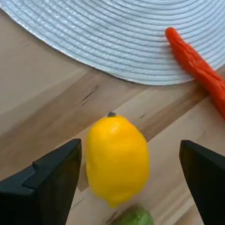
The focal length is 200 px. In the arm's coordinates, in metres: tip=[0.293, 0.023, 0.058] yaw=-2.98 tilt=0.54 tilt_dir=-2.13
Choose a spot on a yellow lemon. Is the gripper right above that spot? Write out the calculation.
Yellow lemon: at (116, 159)
Going straight down, the gripper lands at: (116, 144)
Offset right in the picture ≈ 0.001 m
Offset up in the picture ≈ -0.009 m
Picture right, in the arm's axes = (cos(yaw), sin(yaw)) = (cos(-2.98), sin(-2.98)) = (-0.987, -0.161)
Picture up, in the arm's axes = (-sin(yaw), cos(yaw)) = (0.161, -0.987)
Move = offset right × picture right + offset up × picture up = 0.001 × (-0.987, -0.161) + (-0.009) × (0.161, -0.987) = (-0.002, 0.009) m
Goal = tip + move = (0.293, 0.023) + (-0.002, 0.009) = (0.291, 0.032) m
Distance to move = √((-0.002)² + 0.009²) = 0.009 m
Lined up (within 0.02 m)? 0.009 < 0.02, so yes
